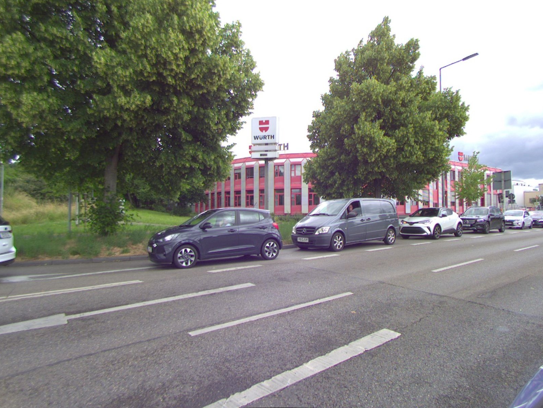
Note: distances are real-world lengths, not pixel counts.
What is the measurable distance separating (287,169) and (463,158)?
89.1 ft

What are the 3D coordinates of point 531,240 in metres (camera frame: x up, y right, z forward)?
(-1.57, 11.82, 14.97)

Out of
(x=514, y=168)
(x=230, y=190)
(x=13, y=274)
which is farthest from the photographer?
(x=230, y=190)

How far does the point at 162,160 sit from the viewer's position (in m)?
11.5

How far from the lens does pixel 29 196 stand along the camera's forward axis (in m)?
33.2

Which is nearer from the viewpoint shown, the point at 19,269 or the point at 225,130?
the point at 19,269

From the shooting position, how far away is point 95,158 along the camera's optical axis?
11512mm

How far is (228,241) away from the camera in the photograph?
8.94 m

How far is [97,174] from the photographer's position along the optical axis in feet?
42.3

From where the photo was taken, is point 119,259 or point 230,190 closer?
point 119,259

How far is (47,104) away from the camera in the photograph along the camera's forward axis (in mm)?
8976

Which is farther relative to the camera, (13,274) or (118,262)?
(118,262)

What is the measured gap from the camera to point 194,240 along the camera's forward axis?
8398mm

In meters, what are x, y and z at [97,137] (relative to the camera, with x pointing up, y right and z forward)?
(2.17, -5.91, 11.64)

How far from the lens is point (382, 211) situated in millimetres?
13020

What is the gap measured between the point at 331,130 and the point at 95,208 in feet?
42.2

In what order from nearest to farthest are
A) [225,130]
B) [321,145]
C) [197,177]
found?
1. [197,177]
2. [225,130]
3. [321,145]

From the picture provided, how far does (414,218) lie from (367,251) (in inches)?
270

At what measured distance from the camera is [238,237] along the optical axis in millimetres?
9063

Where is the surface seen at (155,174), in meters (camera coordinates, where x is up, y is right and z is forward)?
(1.24, -5.10, 15.03)

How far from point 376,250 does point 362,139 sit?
7168 mm

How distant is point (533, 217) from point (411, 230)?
1729 centimetres

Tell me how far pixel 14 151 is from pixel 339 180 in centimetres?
1400
